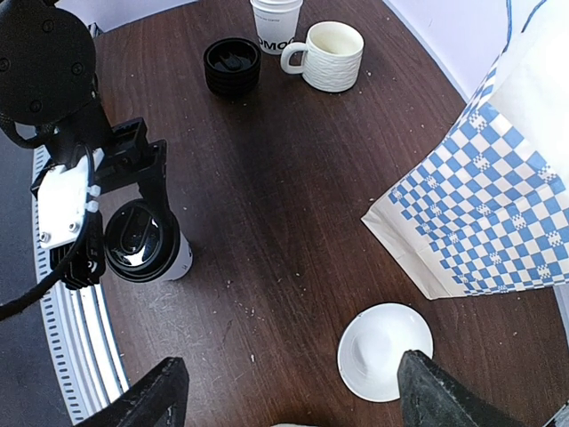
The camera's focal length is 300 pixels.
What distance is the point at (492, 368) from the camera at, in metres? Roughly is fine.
0.35 metres or so.
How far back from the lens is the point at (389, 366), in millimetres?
About 339 millimetres from the camera.
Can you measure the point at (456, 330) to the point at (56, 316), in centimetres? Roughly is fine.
They're about 60 centimetres apart.
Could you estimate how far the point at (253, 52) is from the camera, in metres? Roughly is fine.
0.43 metres from the camera.
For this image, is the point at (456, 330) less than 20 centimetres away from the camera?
No.
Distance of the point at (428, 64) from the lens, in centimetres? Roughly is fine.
Around 53 centimetres.
